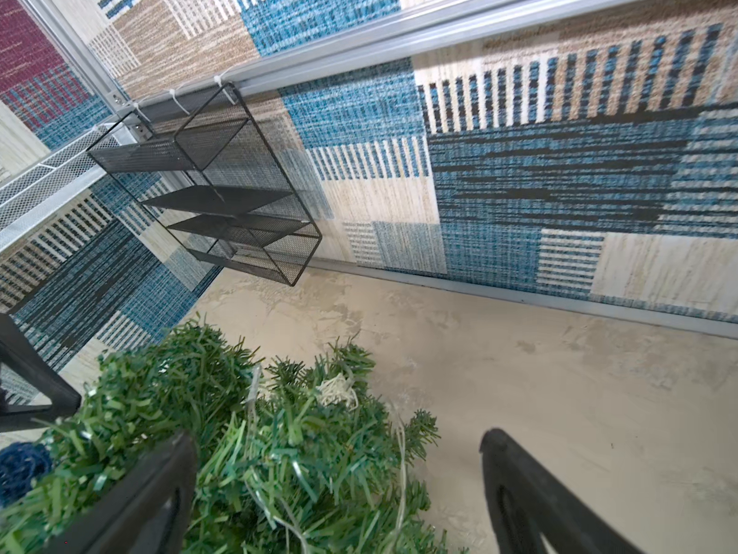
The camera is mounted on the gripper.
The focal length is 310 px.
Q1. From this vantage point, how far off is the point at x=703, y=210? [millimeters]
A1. In camera coordinates, the point at x=703, y=210 has a depth of 377 millimeters.

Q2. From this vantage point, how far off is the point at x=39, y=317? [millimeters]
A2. In camera coordinates, the point at x=39, y=317 has a depth of 556 millimeters.

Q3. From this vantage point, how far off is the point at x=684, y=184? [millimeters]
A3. In camera coordinates, the point at x=684, y=184 has a depth of 366 millimeters.

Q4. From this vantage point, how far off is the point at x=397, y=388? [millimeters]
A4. In camera coordinates, the point at x=397, y=388 has a depth of 485 millimeters.

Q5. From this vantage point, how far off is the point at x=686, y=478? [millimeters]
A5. In camera coordinates, the point at x=686, y=478 has a depth of 346 millimeters.

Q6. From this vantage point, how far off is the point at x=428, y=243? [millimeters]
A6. In camera coordinates, the point at x=428, y=243 has a depth of 579 millimeters.

